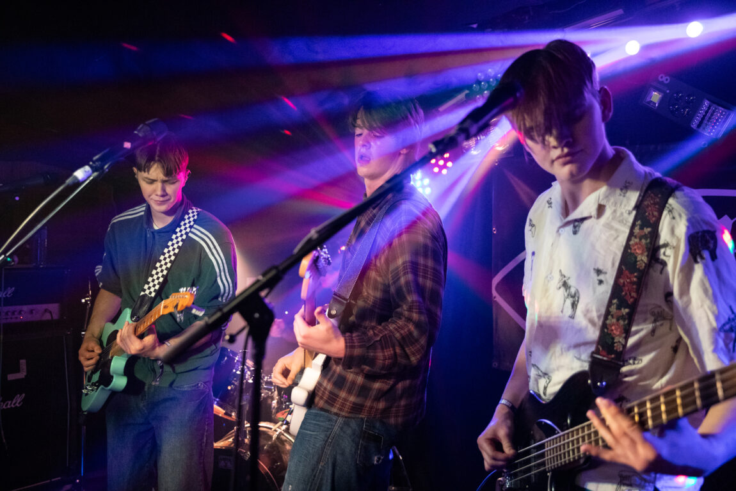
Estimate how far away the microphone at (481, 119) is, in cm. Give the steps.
Opposite edges: (431, 156), (519, 85)
Actual size across the view ≈ 31.7 cm
Size in pixels = sqrt((519 - 431)^2 + (156 - 85)^2) = 113 px
Focal length ≈ 460 px
Depth = focal length * actual size / size in pixels = 460 * 31.7 / 113 = 129.0 cm
